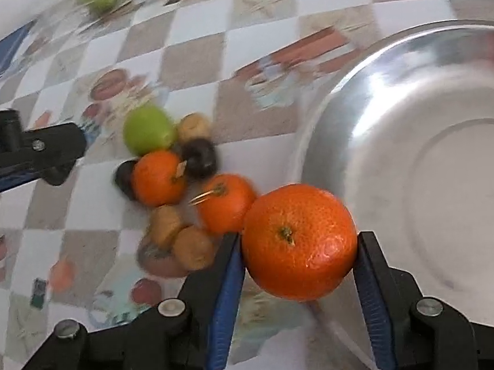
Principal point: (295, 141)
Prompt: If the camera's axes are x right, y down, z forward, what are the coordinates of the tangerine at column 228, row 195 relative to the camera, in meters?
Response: (-0.036, 0.024, 0.186)

